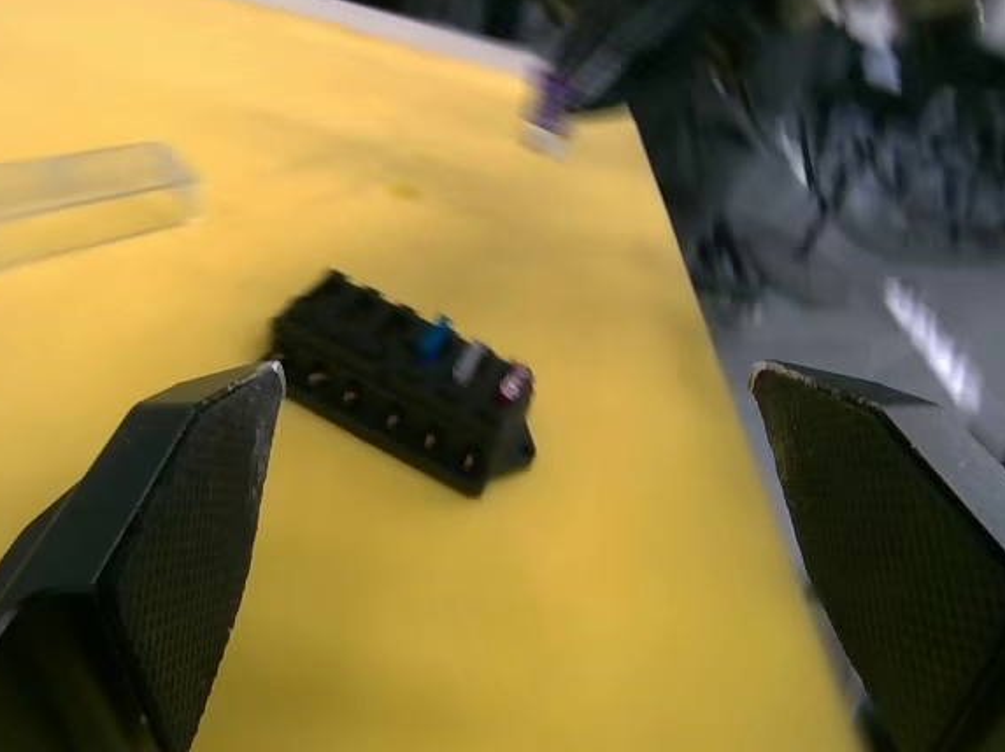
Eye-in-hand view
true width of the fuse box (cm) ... 4.9
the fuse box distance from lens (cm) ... 22.1
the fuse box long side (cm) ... 9.8
